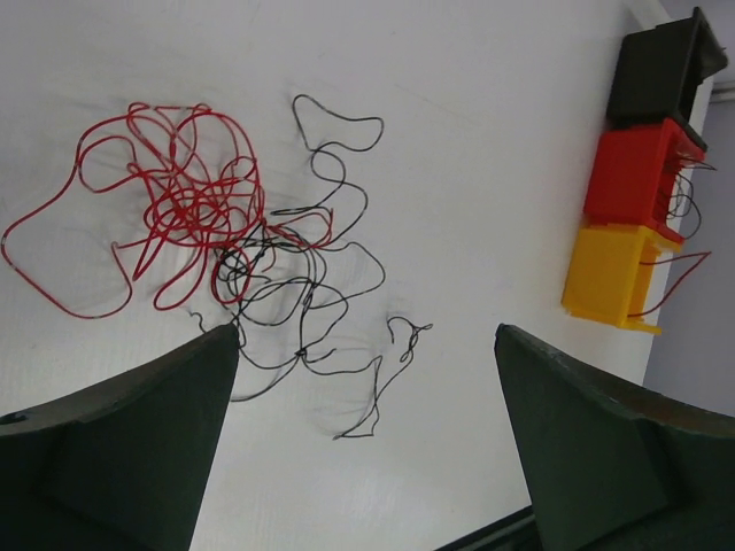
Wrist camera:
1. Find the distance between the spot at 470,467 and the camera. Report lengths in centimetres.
50.3 centimetres.
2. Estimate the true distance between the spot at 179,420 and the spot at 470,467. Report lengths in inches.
18.3 inches.
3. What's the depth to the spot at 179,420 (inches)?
4.1 inches.
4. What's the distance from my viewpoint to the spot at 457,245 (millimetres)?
420 millimetres.
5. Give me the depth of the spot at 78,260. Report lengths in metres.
0.234 metres.
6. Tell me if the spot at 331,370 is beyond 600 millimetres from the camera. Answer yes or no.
No.
